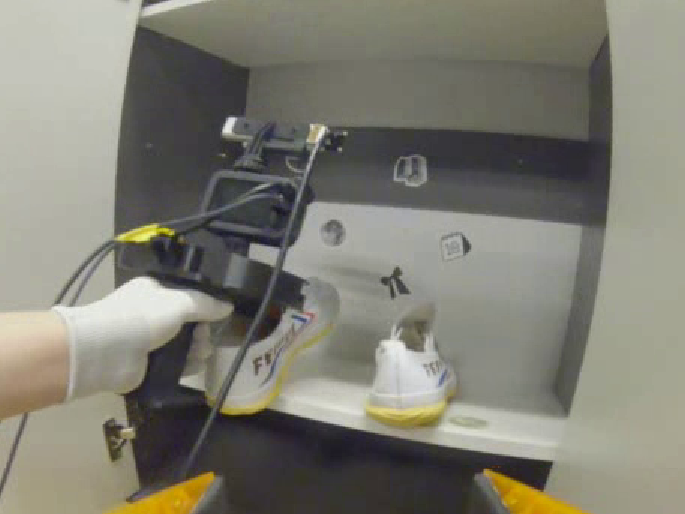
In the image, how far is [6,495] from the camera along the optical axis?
0.315m

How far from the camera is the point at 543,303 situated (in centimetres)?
57.6

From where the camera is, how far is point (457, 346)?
62.0 cm

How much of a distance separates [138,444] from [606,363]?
1.711 ft

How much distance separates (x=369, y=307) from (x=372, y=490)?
28.3 centimetres

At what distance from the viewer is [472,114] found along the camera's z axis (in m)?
0.588

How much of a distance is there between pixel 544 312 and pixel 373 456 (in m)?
0.336

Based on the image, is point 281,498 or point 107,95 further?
point 281,498

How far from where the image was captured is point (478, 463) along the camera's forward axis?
0.605 m

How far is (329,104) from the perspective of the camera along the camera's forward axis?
2.149 feet

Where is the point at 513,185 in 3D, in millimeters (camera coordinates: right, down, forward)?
(217, -107, 578)

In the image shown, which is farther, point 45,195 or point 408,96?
point 408,96

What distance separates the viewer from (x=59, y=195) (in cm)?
39.3

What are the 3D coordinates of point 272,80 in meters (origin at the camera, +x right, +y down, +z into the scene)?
(-0.107, -0.308, 0.681)

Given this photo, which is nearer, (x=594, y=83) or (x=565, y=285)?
(x=594, y=83)

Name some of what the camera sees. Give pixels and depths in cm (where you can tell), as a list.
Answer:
- held shoe [275,349]
- resting shoe [408,376]: 38.0 cm

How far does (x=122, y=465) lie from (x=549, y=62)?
0.772 m

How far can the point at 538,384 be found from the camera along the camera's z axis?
0.583 meters
